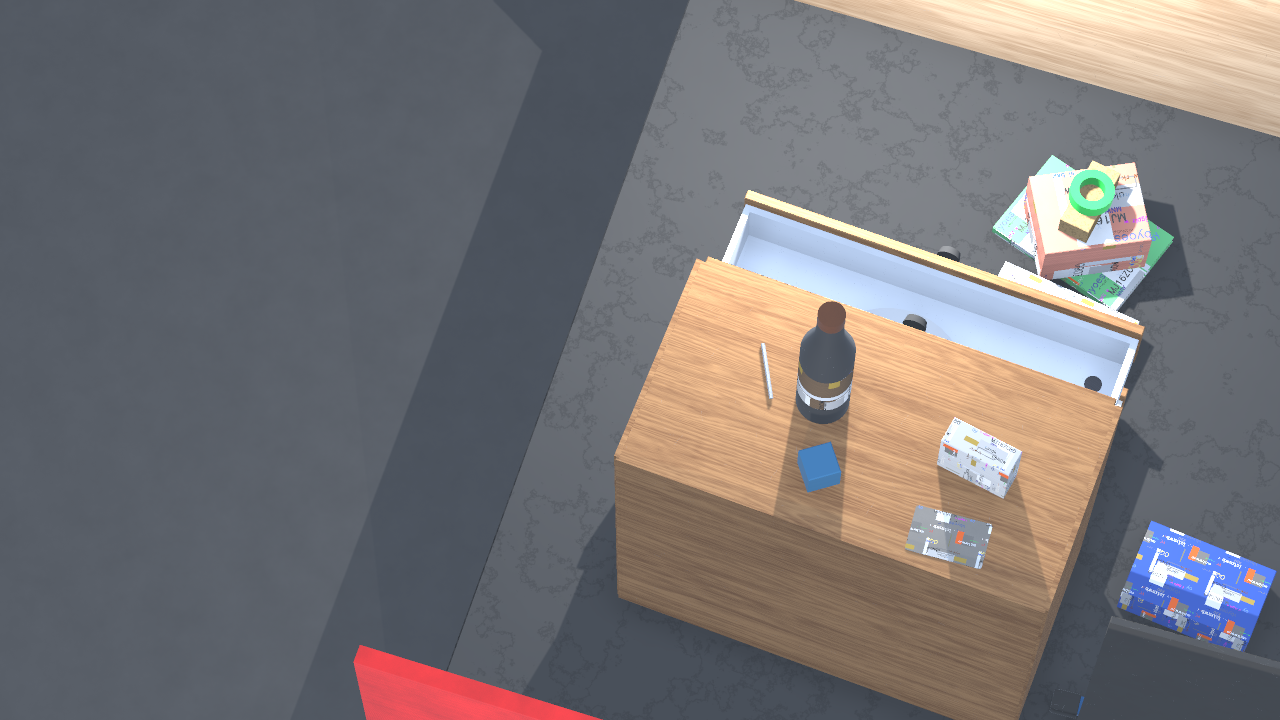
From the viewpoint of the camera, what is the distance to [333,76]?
5613 mm

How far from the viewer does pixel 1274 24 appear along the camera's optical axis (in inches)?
179.80

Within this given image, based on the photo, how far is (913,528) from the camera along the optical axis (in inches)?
162.27

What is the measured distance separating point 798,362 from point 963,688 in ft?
1.54

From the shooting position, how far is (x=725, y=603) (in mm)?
4442

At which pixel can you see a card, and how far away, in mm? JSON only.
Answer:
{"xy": [948, 537], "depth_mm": 4117}

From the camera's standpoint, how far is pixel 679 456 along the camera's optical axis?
4.16 meters

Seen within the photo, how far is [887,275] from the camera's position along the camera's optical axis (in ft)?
14.47

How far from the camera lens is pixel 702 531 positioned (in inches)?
167.53

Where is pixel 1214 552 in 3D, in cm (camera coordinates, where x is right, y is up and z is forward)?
(68.8, -23.1, 452.7)

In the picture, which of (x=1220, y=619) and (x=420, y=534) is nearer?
(x=1220, y=619)

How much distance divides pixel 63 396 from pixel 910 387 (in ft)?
5.45

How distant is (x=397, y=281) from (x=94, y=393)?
46.4 cm

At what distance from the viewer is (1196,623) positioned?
4500mm

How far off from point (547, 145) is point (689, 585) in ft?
4.23

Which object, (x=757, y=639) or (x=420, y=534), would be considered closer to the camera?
(x=757, y=639)

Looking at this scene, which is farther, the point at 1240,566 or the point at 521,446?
the point at 521,446

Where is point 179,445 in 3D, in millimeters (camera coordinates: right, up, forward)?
(-656, -122, 5380)
